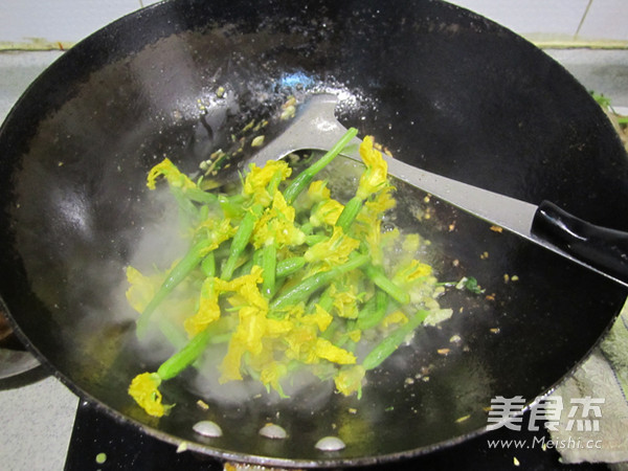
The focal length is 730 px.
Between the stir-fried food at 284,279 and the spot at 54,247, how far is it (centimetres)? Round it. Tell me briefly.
Close to 13 cm.
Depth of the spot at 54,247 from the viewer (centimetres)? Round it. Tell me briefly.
It's roughly 41 cm from the lens.
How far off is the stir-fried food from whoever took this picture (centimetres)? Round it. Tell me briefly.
45 cm.
